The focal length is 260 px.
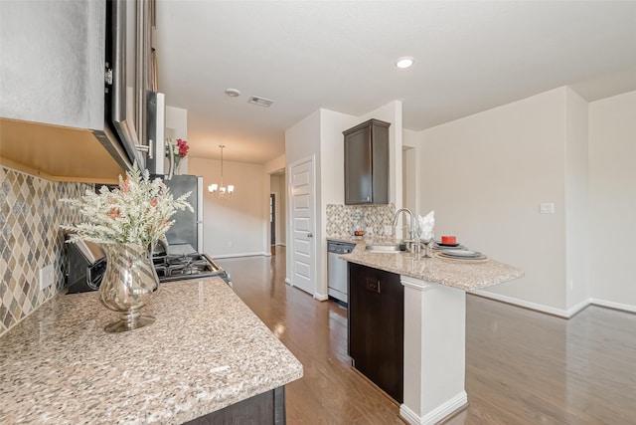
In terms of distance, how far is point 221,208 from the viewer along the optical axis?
23.8 ft

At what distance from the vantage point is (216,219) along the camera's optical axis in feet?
23.5

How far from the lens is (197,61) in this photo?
2551 millimetres

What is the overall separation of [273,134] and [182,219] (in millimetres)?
2713

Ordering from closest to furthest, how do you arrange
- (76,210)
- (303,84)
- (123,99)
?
(123,99) → (76,210) → (303,84)

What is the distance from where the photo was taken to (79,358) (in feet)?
2.20

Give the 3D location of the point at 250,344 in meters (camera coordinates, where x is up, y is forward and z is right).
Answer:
(-0.37, 0.74, -0.19)

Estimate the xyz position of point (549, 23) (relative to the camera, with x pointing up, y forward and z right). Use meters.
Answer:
(1.46, 2.05, 1.79)

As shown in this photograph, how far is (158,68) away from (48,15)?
273 centimetres

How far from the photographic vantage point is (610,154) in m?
3.32

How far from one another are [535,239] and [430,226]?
96.3 inches

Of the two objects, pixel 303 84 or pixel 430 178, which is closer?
pixel 303 84

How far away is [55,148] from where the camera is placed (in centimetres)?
67

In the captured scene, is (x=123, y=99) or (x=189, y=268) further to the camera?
(x=189, y=268)

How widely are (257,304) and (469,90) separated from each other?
12.4ft

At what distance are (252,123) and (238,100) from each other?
923mm

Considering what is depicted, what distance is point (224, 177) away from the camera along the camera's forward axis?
7.31 meters

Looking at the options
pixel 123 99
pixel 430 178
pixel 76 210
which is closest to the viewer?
pixel 123 99

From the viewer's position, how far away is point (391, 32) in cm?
213

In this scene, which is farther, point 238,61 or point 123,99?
point 238,61

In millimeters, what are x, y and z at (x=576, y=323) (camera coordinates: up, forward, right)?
(-1215, 2885, 2825)

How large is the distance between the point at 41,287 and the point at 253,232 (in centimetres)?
669

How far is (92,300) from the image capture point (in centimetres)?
113
